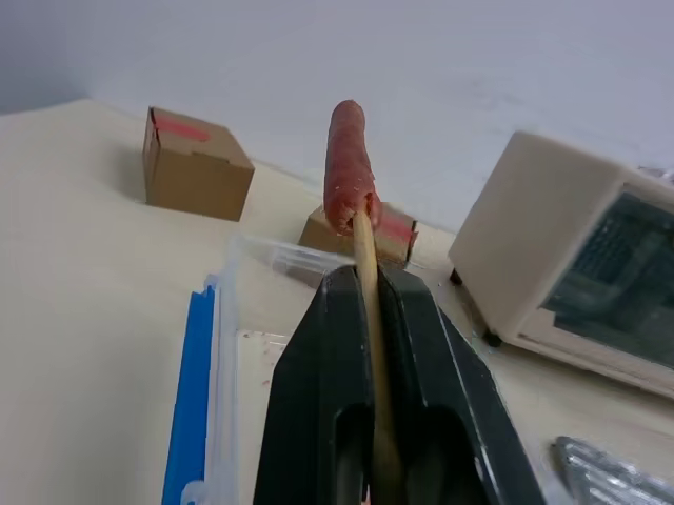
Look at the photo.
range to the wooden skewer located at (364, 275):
88mm
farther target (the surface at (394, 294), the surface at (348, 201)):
the surface at (348, 201)
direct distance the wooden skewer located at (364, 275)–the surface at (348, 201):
30mm
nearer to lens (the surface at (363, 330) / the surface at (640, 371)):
the surface at (363, 330)
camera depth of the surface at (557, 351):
366mm
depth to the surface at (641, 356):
365mm
